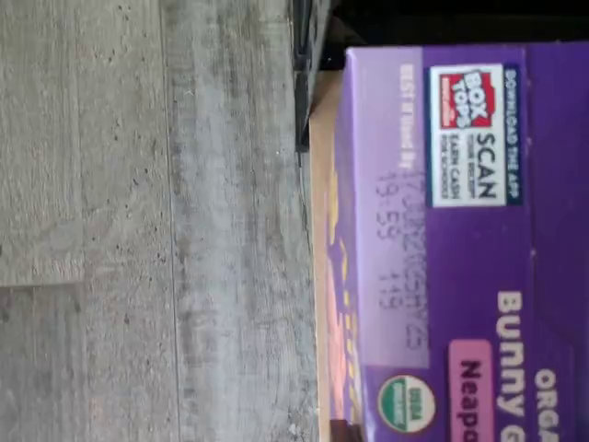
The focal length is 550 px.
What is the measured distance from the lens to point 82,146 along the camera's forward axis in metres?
0.36

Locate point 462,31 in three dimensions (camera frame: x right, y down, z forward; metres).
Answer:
(0.071, -0.088, 0.247)

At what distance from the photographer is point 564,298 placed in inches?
3.97

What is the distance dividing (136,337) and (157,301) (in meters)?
0.03

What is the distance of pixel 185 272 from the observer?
36.7cm

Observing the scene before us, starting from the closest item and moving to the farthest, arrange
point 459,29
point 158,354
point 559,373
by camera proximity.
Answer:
point 559,373, point 459,29, point 158,354

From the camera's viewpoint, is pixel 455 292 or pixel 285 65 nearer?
pixel 455 292

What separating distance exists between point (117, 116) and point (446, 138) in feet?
1.02

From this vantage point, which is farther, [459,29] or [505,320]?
[459,29]

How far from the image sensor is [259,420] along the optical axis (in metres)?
0.37

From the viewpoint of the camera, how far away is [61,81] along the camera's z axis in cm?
36.6

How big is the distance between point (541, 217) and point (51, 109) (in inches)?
13.57

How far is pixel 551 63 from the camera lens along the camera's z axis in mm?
100

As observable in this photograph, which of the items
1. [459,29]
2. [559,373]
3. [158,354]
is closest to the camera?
[559,373]

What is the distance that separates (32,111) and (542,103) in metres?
0.35

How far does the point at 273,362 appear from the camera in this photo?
36.9 centimetres

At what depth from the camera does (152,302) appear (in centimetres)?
36.5

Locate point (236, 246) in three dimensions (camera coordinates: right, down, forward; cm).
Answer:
(-4.4, 1.0, 37.0)

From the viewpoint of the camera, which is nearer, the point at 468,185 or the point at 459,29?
the point at 468,185

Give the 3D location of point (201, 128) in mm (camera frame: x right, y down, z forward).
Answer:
(-68, -68, 370)

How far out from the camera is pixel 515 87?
10.1cm

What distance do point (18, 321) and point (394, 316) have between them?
0.33 m

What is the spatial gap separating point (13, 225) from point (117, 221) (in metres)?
0.07
